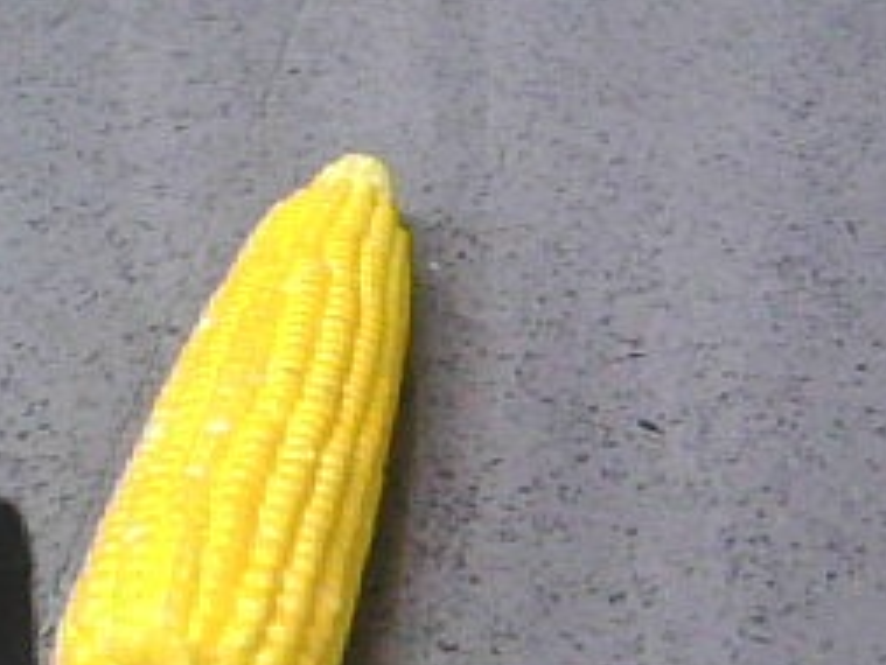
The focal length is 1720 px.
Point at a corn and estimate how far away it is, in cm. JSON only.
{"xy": [211, 607], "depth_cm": 30.8}
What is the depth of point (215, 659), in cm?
30.3
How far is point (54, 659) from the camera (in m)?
0.346
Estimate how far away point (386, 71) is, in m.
0.540
